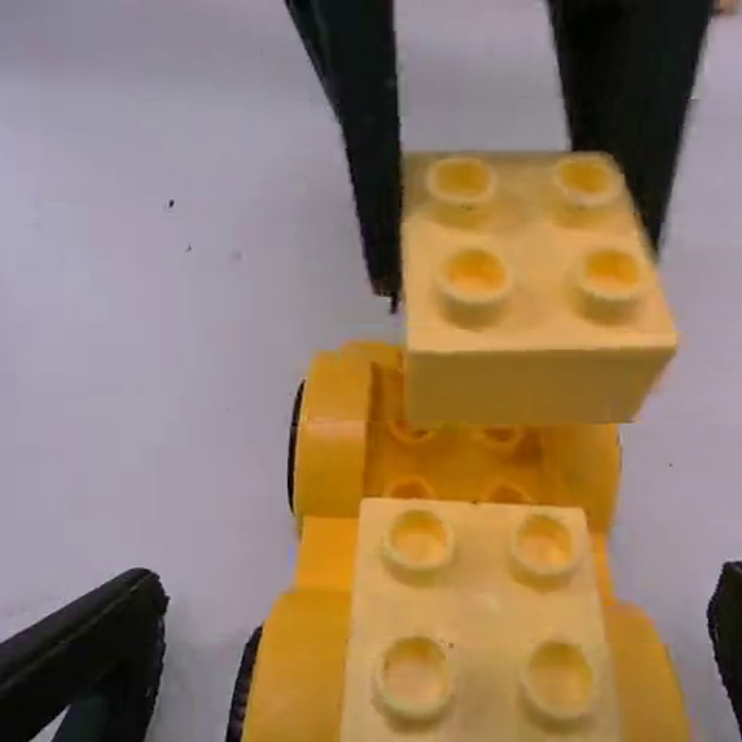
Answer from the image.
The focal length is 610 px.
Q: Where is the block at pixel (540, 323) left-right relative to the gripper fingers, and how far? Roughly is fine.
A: 1 cm right
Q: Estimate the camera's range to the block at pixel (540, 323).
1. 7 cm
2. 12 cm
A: 1
